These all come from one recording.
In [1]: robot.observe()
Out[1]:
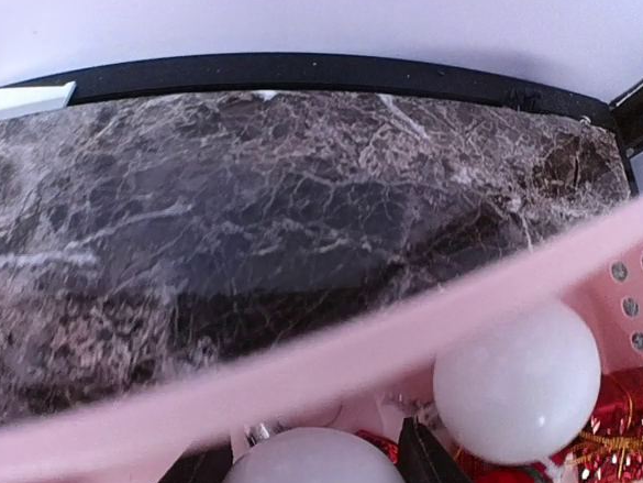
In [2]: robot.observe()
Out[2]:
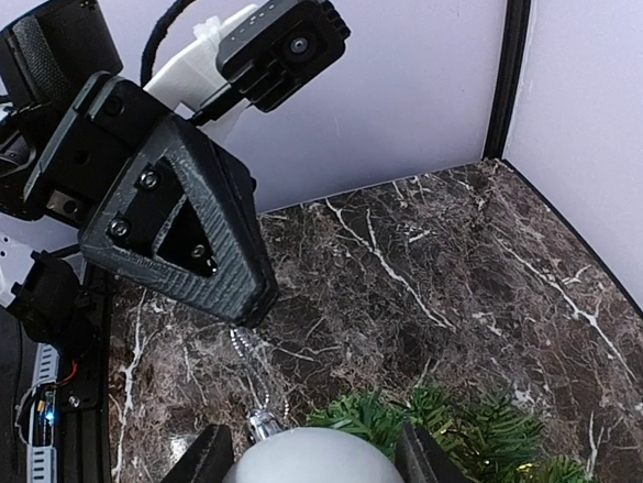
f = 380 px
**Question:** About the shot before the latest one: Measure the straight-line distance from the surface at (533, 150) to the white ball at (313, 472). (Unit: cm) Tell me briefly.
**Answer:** Roughly 15.6 cm.

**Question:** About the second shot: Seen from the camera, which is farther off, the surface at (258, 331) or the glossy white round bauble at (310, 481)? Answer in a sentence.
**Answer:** The surface at (258, 331) is the farther one.

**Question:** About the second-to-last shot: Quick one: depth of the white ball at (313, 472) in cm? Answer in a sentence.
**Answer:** I'd estimate 6.7 cm.

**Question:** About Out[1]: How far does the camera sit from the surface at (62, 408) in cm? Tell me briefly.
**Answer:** Maybe 9.7 cm.

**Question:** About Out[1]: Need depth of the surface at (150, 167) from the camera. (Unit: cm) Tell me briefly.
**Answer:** Looks like 12.3 cm.

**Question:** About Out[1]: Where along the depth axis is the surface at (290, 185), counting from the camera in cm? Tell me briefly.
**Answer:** About 12.8 cm from the camera.

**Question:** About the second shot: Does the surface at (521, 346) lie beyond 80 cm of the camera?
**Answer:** no

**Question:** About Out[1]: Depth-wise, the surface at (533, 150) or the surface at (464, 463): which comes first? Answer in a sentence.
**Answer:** Pretty sure it's the surface at (464, 463).

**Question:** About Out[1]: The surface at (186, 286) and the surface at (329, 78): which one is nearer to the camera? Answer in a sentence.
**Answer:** The surface at (186, 286) sits closer.

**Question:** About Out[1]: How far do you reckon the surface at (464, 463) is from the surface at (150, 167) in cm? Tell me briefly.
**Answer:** 14.6 cm or so.

